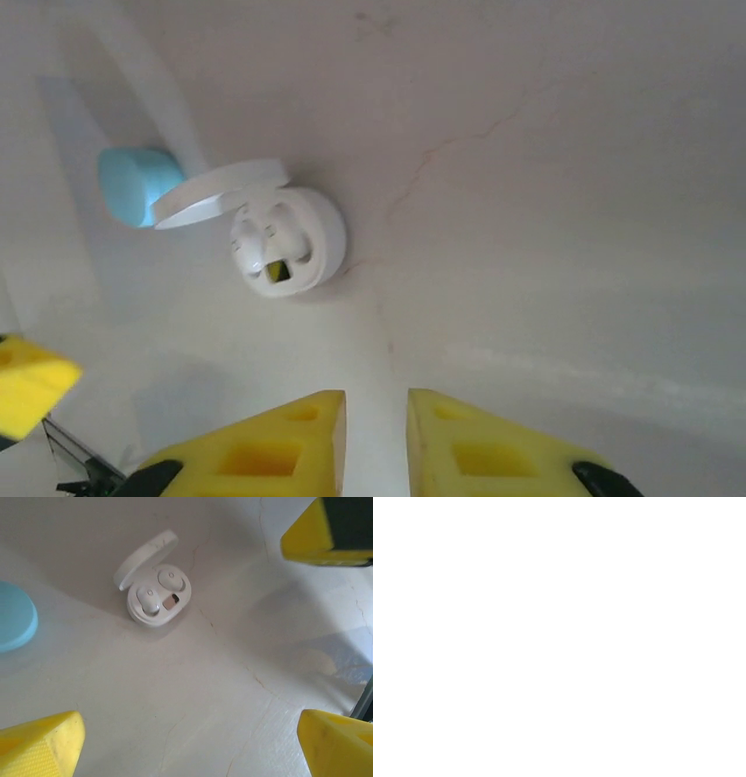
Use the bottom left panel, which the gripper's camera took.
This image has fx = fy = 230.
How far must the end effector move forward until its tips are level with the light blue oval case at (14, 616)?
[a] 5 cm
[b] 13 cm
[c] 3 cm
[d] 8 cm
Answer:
a
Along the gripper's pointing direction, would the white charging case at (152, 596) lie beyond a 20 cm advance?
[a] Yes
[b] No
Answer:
b
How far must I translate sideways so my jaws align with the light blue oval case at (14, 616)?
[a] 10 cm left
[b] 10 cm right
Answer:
a
